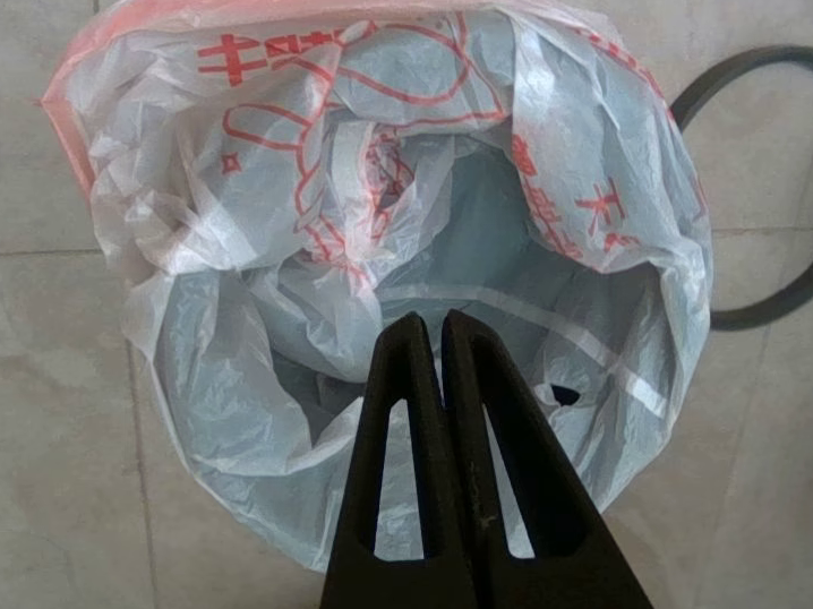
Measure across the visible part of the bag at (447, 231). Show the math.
Real size ≈ 23.6 cm
Endpoints: (127, 301), (696, 177)
Size in pixels = sqrt((696 - 127)^2 + (301 - 177)^2) = 582 px
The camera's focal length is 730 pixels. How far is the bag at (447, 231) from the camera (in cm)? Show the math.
Distance from the camera = focal length * real size / size in pixels = 730 * 23.6 / 582 = 29.6 cm
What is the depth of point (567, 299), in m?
0.410
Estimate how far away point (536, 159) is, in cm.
28.8
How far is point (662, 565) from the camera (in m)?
0.829
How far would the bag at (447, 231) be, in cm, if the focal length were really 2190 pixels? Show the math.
Distance from the camera = focal length * real size / size in pixels = 2190 * 23.6 / 582 = 88.8 cm
